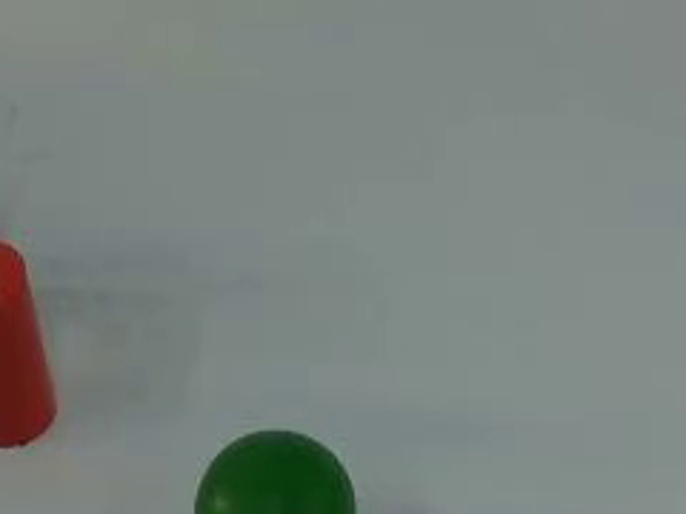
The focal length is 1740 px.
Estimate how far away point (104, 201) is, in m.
0.57
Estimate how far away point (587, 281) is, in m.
0.53
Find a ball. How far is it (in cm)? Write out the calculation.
Pixel: (272, 504)
Opposite edges: (195, 511), (353, 511)
Size in the image = 353 − 195 = 158 px
Physical size ≈ 4.1 cm
Depth = focal length × physical size / size in the image = 1740 × 4.1 / 158 = 45.2 cm
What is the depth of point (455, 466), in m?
0.49
